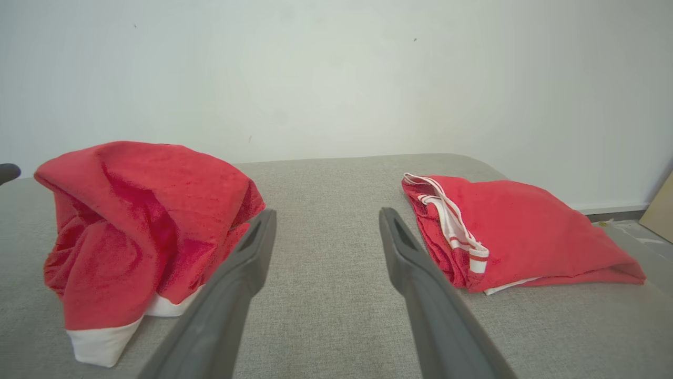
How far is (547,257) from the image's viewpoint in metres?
0.224

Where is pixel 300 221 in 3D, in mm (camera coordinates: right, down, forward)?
(-43, 15, 297)

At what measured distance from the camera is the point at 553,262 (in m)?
0.224

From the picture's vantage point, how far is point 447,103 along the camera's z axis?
0.615m

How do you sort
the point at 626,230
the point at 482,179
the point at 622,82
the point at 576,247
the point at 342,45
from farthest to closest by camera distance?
the point at 626,230
the point at 622,82
the point at 342,45
the point at 482,179
the point at 576,247

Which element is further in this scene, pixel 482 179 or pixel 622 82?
pixel 622 82

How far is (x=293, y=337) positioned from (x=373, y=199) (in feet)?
0.655

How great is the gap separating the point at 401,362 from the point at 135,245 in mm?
210

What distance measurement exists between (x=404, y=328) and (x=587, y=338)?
14.2cm

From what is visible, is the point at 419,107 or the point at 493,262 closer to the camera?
the point at 493,262

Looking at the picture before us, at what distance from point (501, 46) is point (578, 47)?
0.192 meters

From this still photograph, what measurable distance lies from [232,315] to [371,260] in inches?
7.48

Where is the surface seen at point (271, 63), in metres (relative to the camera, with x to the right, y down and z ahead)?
(-0.142, -0.307, 0.545)

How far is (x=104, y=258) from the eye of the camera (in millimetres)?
183

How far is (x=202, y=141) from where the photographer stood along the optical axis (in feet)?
2.004

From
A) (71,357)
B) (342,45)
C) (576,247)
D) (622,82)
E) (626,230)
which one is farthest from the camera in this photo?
(626,230)

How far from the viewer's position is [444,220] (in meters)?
0.266

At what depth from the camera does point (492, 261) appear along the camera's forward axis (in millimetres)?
218

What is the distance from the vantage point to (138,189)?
19.2cm

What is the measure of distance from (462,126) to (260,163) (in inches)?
19.70

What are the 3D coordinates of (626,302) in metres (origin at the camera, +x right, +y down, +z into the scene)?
(0.255, 0.084, 0.216)

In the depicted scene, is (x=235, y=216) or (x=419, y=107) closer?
(x=235, y=216)

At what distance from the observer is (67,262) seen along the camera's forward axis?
0.616 ft
